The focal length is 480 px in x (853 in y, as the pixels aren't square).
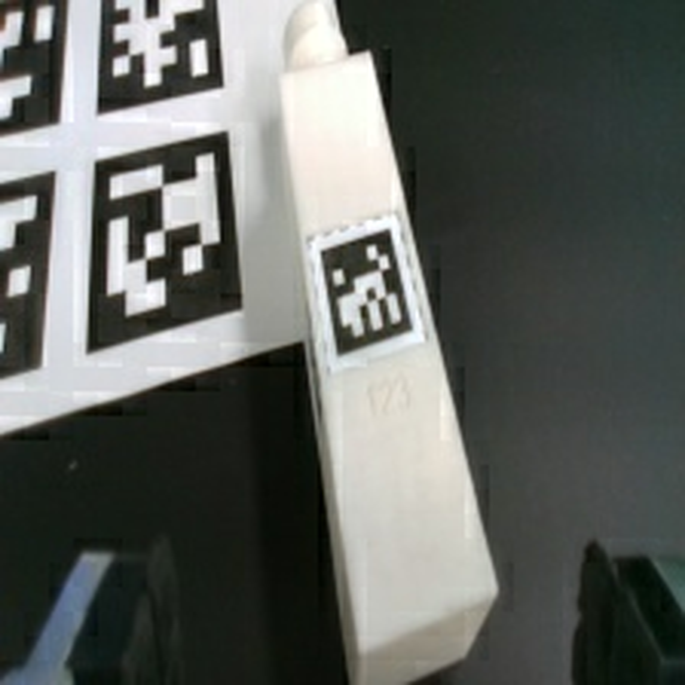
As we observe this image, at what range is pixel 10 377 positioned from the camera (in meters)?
0.147

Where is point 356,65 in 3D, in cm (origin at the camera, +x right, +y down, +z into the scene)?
(0.3, -4.8, 15.3)

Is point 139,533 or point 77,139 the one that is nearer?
point 139,533

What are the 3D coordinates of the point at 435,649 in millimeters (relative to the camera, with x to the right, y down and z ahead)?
(20, 41, 112)

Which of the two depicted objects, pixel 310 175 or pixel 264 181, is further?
pixel 264 181

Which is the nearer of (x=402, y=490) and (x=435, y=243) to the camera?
(x=402, y=490)

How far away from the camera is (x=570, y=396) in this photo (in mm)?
152

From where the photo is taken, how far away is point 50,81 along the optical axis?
0.622ft

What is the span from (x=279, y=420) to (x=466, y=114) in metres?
0.105

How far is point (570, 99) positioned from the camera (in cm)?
19.8

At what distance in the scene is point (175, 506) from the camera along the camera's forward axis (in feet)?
0.447

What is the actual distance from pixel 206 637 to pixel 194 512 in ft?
0.067

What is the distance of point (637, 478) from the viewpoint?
14.4cm

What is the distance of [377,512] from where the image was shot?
10.6 cm

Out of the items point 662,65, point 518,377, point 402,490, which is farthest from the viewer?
point 662,65

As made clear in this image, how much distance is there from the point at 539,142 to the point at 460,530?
118 millimetres

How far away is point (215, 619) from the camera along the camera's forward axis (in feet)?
0.415

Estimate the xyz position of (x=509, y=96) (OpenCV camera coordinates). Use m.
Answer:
(0.066, -0.055, 0.197)

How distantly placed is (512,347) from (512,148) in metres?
0.053

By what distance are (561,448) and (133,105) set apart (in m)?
0.168

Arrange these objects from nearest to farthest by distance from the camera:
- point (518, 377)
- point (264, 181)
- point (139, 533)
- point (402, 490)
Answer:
point (402, 490)
point (139, 533)
point (518, 377)
point (264, 181)

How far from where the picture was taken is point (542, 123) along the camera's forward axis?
0.632 ft

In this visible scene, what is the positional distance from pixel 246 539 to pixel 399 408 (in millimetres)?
50
